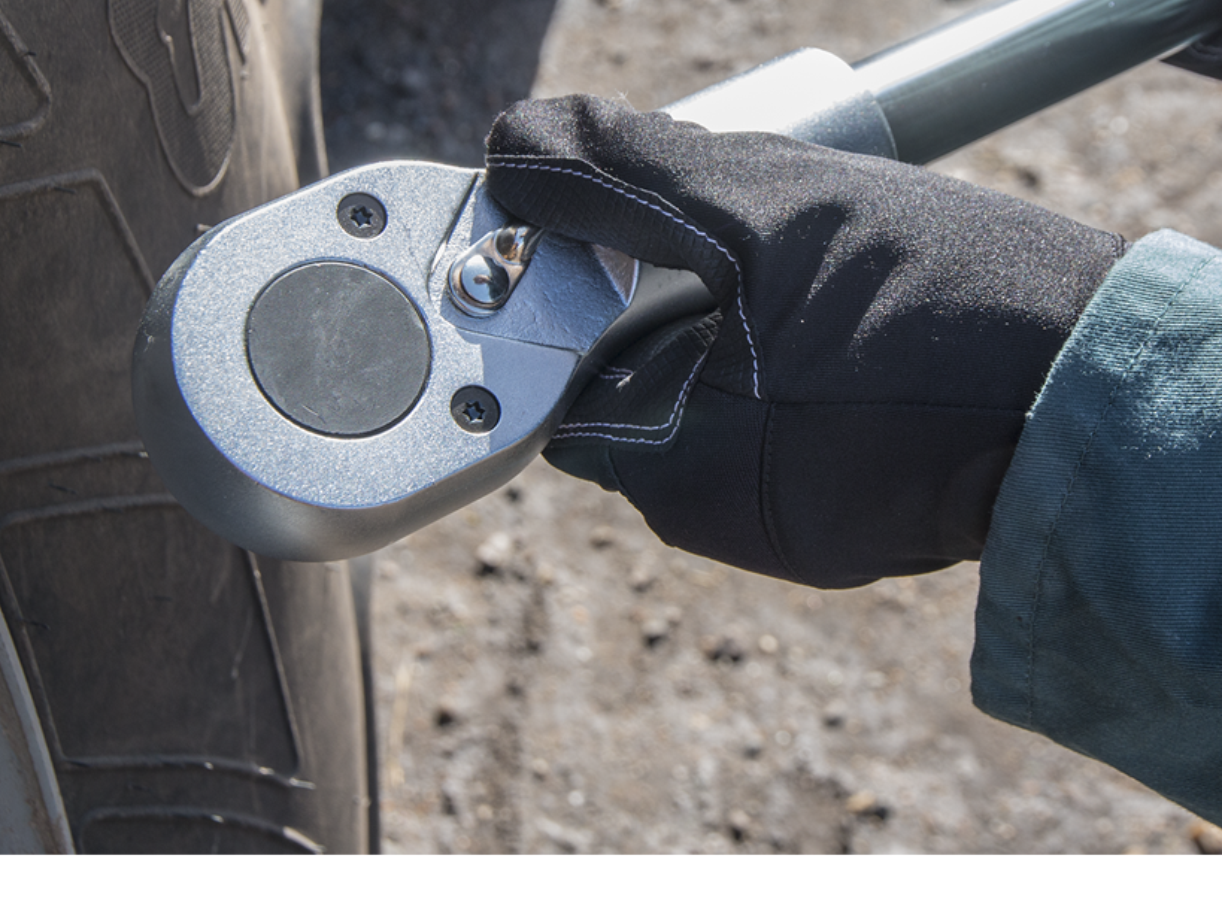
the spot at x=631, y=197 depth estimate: 64 cm
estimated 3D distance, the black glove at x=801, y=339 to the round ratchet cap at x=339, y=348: 12 cm
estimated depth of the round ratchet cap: 63 cm
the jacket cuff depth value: 63 cm
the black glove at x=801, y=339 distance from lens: 64 cm
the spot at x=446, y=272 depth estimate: 65 cm
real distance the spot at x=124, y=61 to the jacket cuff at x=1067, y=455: 30 cm
